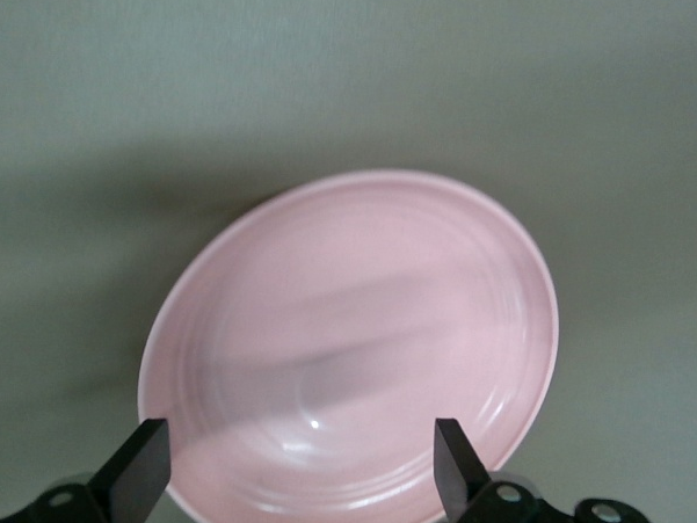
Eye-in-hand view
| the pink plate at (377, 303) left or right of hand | Right. |
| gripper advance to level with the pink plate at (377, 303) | 5.5 centimetres. |
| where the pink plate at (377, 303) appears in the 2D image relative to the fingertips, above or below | Above. |
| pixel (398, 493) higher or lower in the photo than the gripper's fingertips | Lower. |
